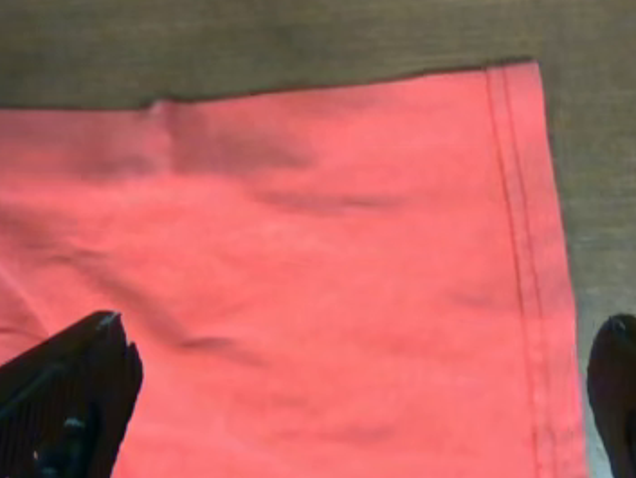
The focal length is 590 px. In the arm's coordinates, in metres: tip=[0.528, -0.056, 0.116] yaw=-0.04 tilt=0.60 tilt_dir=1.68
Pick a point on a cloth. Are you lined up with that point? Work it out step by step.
Cloth: at (312, 231)
Going straight down, the gripper lands at: (395, 327)
Gap right in the picture ~ -0.030 m
Gap up in the picture ~ 0.035 m
Picture right, in the arm's axes = (cos(yaw), sin(yaw)) = (cos(-0.04), sin(-0.04)) = (0.999, -0.040)
Picture up, in the arm's axes = (-sin(yaw), cos(yaw)) = (0.040, 0.999)
Move = gap right * picture right + gap up * picture up = -0.030 * (0.999, -0.040) + 0.035 * (0.040, 0.999) = (-0.029, 0.036) m
Goal = tip + move = (0.528, -0.056) + (-0.029, 0.036) = (0.499, -0.020) m
Length of the move = sqrt((-0.029)**2 + 0.036**2) = 0.046 m
Lined up (within 0.02 m)? 0.046 >= 0.02, so no
